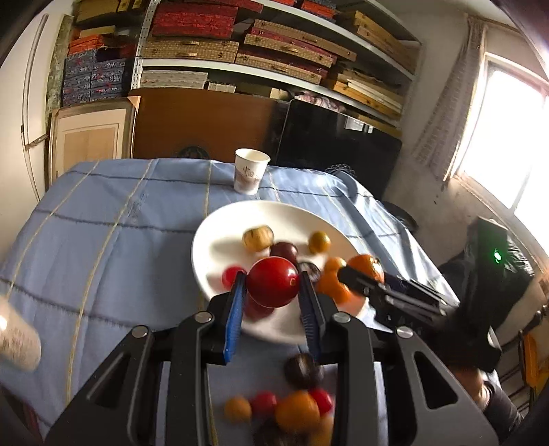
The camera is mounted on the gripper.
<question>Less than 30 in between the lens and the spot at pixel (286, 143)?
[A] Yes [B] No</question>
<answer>[B]</answer>
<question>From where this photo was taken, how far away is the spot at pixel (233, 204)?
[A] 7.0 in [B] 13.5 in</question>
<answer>[B]</answer>
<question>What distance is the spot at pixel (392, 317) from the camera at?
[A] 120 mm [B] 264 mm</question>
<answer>[A]</answer>
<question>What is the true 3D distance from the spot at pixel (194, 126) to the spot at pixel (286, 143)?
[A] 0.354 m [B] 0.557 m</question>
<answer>[B]</answer>
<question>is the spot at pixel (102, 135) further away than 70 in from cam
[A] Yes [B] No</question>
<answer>[B]</answer>
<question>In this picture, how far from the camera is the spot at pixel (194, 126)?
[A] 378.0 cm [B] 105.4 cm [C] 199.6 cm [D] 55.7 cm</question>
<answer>[B]</answer>
